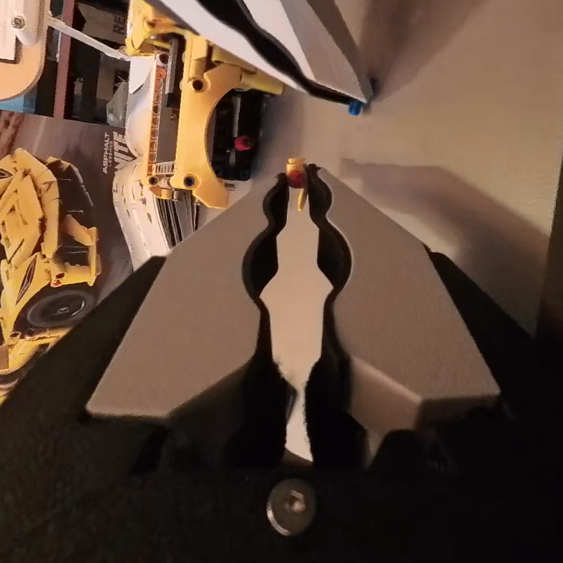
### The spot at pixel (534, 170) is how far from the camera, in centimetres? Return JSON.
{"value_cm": 10.1}

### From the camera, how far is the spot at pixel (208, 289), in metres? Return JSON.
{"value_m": 0.088}

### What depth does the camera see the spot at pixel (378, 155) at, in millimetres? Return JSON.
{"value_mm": 151}

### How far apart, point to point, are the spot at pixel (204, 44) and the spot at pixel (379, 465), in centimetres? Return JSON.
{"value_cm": 19.4}

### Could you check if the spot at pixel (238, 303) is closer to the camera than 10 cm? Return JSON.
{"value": true}

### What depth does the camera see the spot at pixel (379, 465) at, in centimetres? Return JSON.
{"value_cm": 6.2}

